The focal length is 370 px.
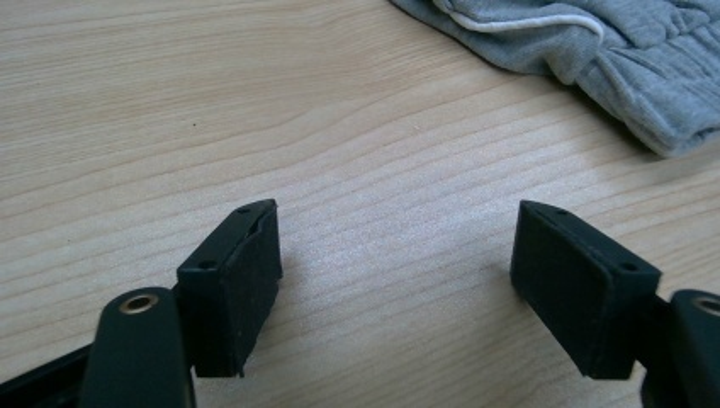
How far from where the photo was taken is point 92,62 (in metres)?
0.152

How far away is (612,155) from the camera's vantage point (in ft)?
0.414

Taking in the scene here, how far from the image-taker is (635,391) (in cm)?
8.2

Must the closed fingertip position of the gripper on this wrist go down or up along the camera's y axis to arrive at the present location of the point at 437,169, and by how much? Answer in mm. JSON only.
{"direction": "up", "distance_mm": 19}

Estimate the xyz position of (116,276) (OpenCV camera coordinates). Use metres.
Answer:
(-0.071, 0.021, 0.106)

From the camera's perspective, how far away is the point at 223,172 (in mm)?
124

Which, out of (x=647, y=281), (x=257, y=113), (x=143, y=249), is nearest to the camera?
(x=647, y=281)

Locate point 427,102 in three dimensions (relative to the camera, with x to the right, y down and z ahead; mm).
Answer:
(25, -38, 139)

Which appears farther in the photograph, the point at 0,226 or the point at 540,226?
the point at 0,226

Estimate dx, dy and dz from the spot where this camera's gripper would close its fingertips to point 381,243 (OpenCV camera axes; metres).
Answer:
(-0.003, 0.004, -0.003)

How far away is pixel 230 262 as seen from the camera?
0.218 ft

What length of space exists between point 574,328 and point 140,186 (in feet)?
0.422

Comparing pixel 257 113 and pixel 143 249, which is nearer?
pixel 143 249

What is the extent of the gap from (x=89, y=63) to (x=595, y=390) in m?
0.209

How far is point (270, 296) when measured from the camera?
0.088 meters

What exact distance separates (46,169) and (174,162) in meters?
0.043

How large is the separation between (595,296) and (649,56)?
124 mm

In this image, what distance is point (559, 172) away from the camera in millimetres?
123

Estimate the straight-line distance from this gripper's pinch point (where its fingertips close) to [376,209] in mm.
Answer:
8

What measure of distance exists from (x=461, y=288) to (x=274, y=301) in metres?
0.052

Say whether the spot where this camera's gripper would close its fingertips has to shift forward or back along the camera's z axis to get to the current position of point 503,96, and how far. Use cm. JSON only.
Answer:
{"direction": "forward", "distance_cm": 2.7}

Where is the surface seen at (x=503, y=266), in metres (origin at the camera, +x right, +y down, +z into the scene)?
(0.042, 0.018, 0.107)

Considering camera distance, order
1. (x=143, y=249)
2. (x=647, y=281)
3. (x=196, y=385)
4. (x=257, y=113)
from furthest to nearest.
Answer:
1. (x=257, y=113)
2. (x=143, y=249)
3. (x=196, y=385)
4. (x=647, y=281)

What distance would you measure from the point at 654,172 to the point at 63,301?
18.7 cm

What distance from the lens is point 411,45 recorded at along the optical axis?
155 mm

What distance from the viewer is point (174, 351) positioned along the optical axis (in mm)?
53

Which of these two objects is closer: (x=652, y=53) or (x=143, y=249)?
(x=143, y=249)
